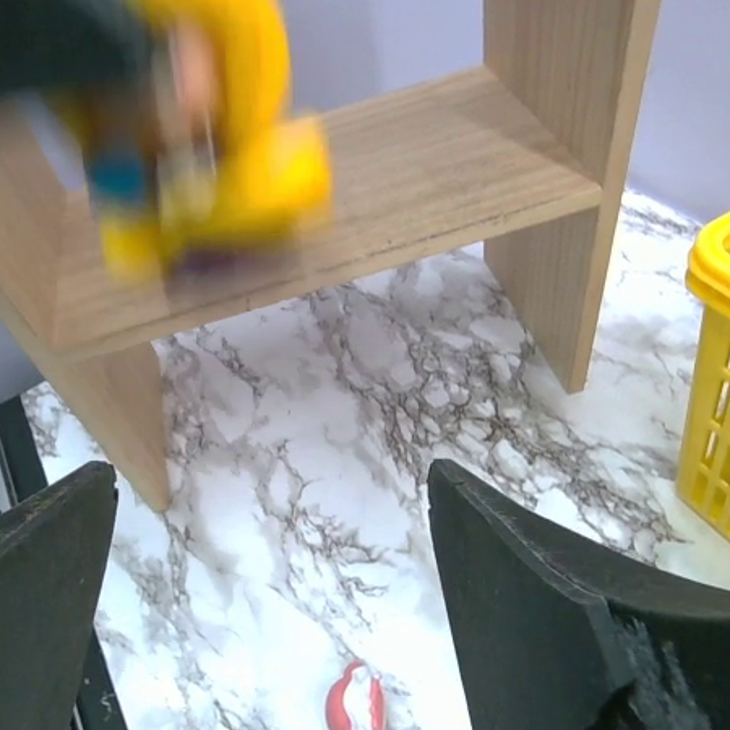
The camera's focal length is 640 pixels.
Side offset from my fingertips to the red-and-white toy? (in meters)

0.044 m right

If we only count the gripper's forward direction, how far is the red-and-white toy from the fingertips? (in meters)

0.013 m

